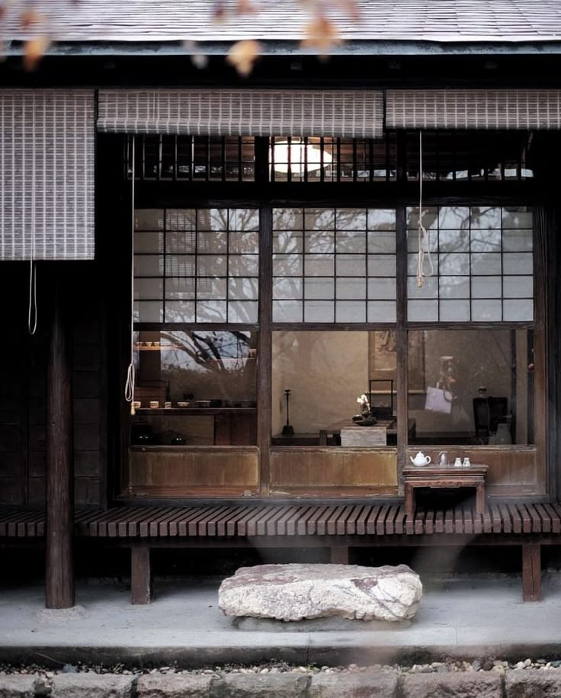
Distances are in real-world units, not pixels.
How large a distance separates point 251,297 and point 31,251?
2583 millimetres

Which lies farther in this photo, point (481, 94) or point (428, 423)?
point (428, 423)

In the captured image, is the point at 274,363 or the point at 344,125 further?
the point at 274,363

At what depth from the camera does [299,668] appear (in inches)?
274

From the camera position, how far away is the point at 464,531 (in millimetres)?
7996

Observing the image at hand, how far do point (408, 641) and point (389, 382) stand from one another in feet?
10.8

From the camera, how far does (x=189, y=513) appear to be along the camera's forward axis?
863 cm

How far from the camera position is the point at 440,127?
7.44 meters

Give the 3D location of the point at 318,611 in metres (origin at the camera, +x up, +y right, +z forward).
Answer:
(-2.03, 0.29, 7.25)

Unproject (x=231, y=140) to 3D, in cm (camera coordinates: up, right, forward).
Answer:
(208, -49, 935)

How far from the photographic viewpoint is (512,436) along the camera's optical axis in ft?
30.2

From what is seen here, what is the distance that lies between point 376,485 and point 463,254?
2.43m

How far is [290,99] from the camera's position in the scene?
291 inches

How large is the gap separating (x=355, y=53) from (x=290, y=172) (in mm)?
2496

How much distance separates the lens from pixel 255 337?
368 inches

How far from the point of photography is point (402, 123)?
7.43 meters

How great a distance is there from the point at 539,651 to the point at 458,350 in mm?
3704

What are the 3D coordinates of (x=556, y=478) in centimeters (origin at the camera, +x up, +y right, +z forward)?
(-123, 263, 896)

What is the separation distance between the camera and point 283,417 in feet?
31.4

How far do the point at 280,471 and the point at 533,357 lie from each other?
8.88 feet
